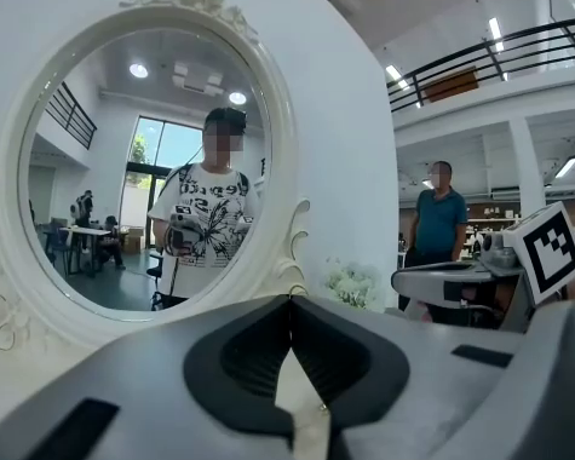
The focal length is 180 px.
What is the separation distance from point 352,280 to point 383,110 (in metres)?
0.80

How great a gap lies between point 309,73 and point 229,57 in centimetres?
22.2

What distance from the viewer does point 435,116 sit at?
5.795ft

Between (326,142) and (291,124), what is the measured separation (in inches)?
5.54

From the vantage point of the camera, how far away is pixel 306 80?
0.38 meters

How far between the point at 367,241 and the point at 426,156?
125.58 inches

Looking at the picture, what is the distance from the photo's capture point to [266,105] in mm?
315

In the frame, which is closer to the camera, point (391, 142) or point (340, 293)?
point (340, 293)

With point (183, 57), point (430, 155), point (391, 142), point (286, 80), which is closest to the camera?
point (183, 57)

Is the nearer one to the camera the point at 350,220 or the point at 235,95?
the point at 235,95

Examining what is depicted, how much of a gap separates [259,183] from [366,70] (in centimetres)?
79.1

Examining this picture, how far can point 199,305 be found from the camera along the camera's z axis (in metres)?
0.27

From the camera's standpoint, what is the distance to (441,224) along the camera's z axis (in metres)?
1.17

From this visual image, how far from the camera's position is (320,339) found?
8.4cm

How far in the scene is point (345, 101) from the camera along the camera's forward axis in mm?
486

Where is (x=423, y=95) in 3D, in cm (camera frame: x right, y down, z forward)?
(213.4, -204.8, 198.3)

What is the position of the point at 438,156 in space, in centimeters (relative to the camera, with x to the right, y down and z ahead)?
(264.9, -120.9, 247.0)

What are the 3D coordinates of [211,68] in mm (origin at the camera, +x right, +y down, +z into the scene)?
(-156, -317, 266)

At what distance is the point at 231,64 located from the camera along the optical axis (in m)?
0.28

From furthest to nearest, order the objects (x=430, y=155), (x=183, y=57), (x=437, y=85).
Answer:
(x=430, y=155) → (x=437, y=85) → (x=183, y=57)

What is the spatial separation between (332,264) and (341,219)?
12.6 cm

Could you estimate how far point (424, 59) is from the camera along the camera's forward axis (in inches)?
92.86

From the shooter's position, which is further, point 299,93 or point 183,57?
point 299,93
